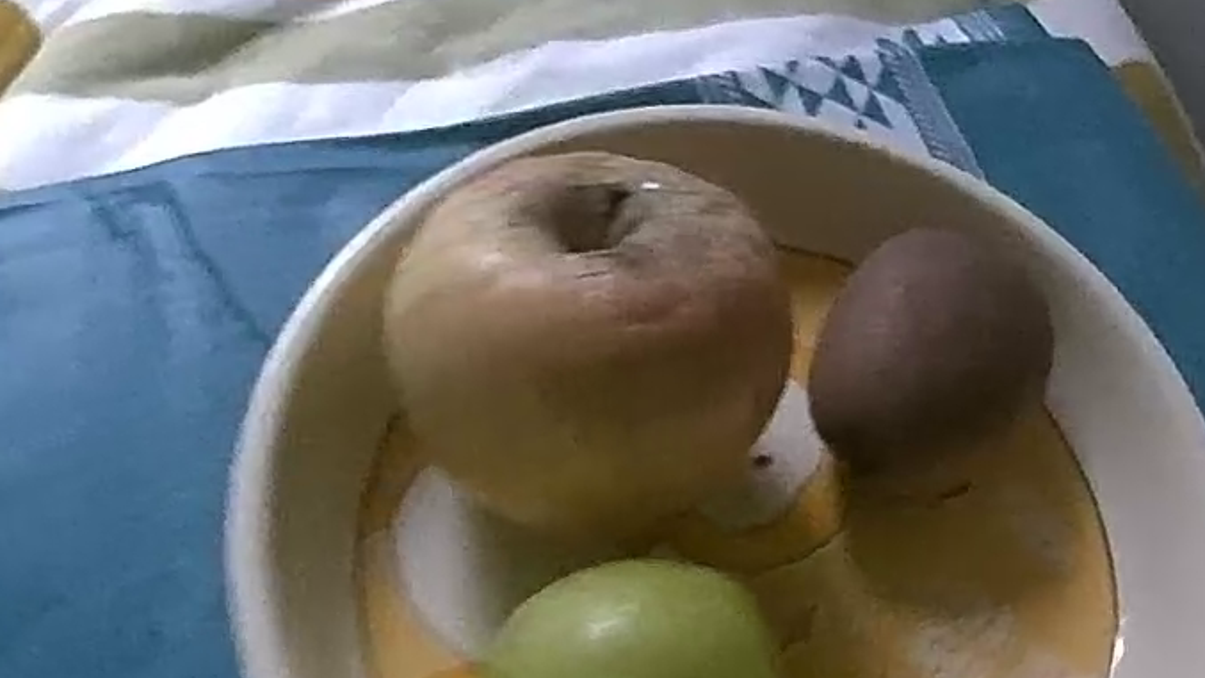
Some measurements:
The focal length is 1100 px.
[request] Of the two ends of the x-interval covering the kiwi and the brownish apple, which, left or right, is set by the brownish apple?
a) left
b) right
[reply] a
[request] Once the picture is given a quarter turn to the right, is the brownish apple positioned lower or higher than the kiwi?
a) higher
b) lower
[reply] a
